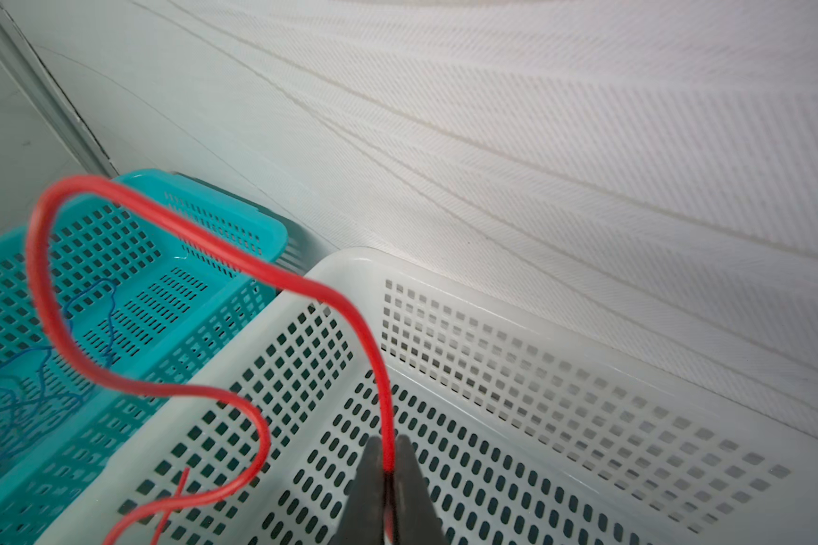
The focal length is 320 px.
* **the teal basket located at x=25, y=429 depth along approach from the jaw tips:** 14.0 cm.
* **the teal basket located at x=25, y=429 L/R of the jaws:** Left.
